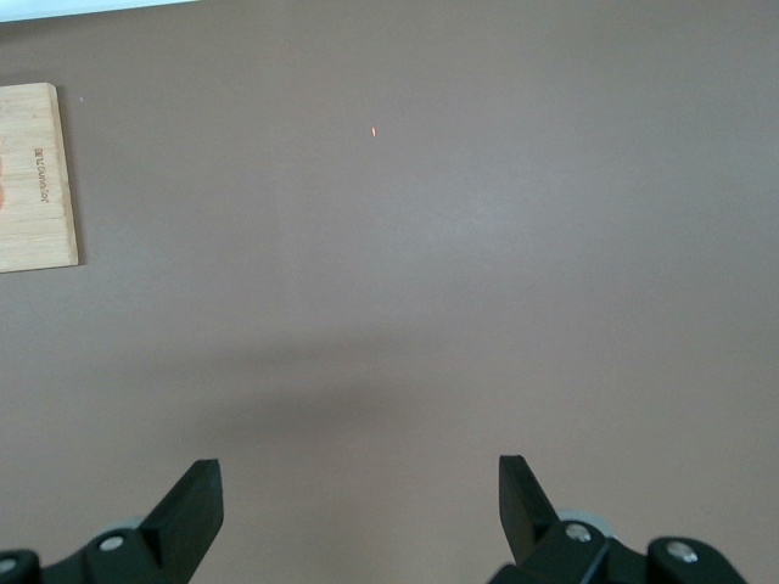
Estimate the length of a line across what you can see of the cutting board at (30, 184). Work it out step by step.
Actual span ~ 24.2 cm
Opposite edges: (21, 86), (39, 267)
Apparent span = sqrt((39 - 21)**2 + (267 - 86)**2) = 182 px
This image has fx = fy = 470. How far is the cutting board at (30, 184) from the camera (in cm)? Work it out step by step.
Depth = focal length * actual span / apparent span = 470 * 24.2 / 182 = 62.5 cm
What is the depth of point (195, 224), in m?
0.63
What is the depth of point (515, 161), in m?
0.61
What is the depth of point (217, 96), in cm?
62.3
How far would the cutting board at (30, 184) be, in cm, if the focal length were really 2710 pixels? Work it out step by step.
Depth = focal length * actual span / apparent span = 2710 * 24.2 / 182 = 360.3 cm
